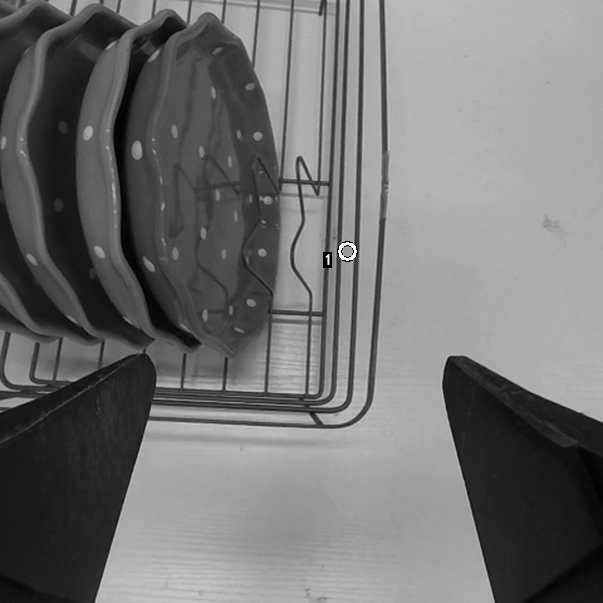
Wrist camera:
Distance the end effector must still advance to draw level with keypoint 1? about 213 mm
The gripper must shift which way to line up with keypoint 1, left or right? right
